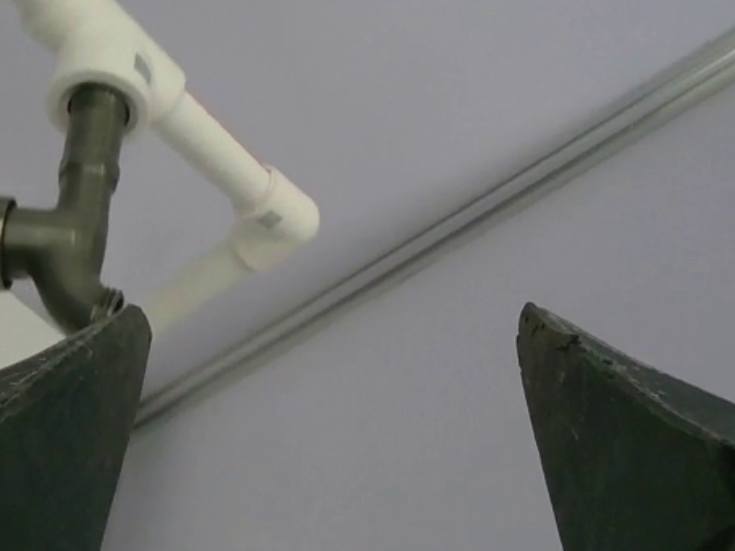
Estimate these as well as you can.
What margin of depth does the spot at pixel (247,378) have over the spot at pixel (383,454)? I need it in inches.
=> ~7.4 inches
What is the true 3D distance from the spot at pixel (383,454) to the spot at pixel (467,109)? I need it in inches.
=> ~13.7 inches
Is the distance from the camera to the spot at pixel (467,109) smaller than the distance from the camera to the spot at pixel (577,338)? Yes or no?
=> no
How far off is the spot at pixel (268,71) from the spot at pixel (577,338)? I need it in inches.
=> ~21.1 inches
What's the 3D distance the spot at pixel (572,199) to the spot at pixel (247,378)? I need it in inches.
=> ~16.5 inches
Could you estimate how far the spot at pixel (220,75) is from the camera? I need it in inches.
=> ~23.4 inches
